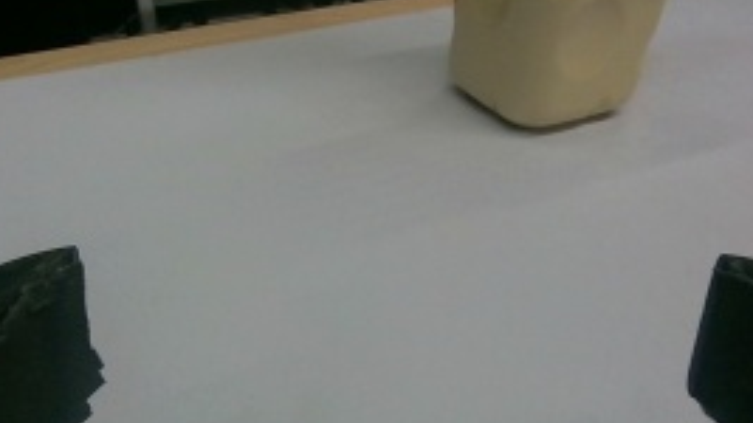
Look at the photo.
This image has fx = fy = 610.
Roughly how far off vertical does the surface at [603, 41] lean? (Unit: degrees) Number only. 1
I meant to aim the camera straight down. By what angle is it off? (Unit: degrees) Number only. 54
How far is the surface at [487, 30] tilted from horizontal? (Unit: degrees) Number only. 90
